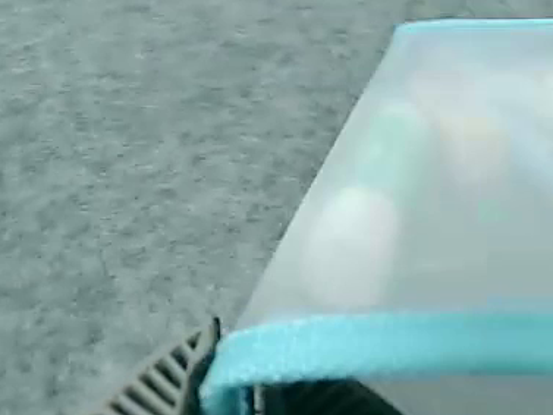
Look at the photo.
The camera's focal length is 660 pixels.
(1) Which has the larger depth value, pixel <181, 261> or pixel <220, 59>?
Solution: Pixel <220, 59>
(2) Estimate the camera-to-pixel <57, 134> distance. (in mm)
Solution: 238 mm
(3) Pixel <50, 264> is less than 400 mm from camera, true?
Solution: Yes
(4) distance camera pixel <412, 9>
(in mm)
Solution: 270 mm
